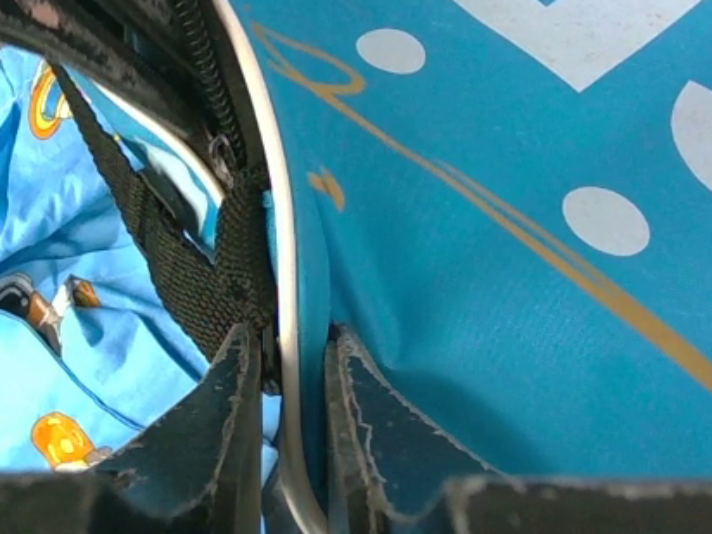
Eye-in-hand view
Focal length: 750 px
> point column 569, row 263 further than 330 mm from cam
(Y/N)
N.
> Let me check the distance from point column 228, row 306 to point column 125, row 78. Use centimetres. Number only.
4.7
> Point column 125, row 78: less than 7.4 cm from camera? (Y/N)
N.
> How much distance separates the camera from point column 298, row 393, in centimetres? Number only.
12.6
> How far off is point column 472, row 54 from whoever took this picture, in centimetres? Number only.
20.2
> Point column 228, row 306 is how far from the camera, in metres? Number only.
0.144
